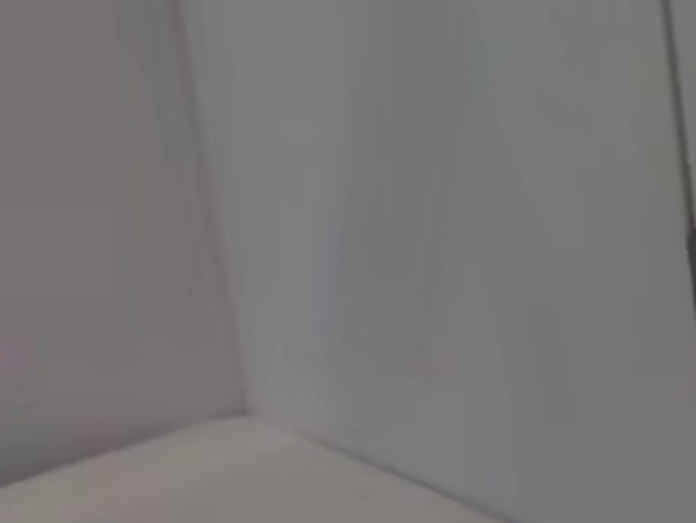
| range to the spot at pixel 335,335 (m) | 0.855 |
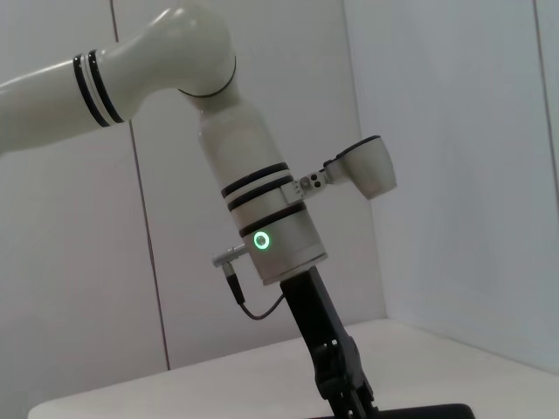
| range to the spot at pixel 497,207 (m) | 0.683 |
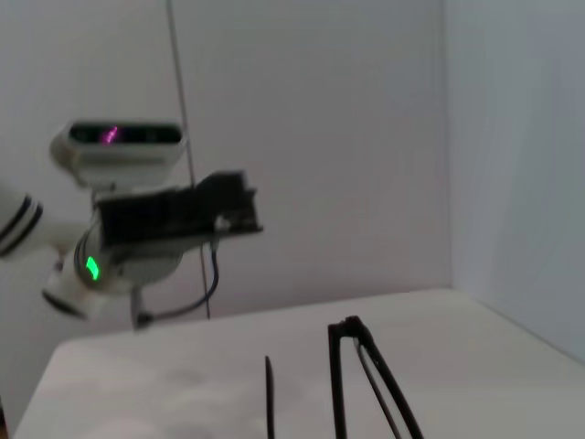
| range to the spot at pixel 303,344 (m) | 0.701 |
